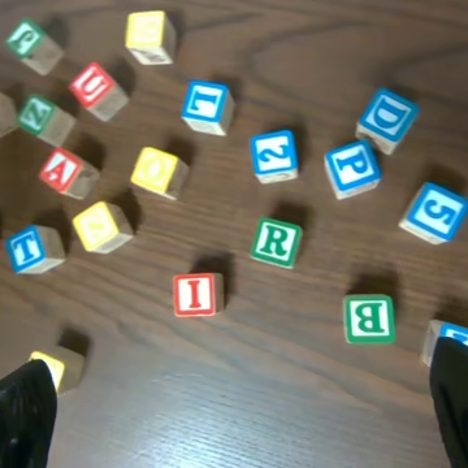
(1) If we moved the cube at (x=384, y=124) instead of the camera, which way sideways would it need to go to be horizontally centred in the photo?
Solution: left
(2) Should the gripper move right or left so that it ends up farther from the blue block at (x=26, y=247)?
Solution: right
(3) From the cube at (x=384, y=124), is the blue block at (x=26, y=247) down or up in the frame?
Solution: down
